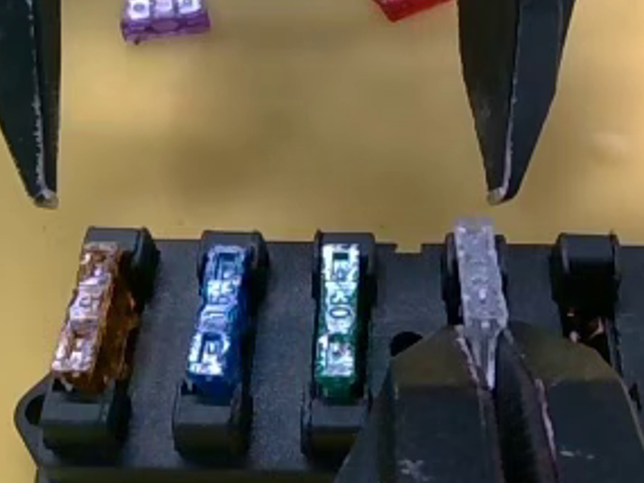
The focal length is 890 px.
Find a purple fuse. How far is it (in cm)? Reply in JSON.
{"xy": [150, 14], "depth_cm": 18.2}
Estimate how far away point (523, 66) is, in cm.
14.0
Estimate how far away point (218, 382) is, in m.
0.107
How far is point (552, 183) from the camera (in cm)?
16.2
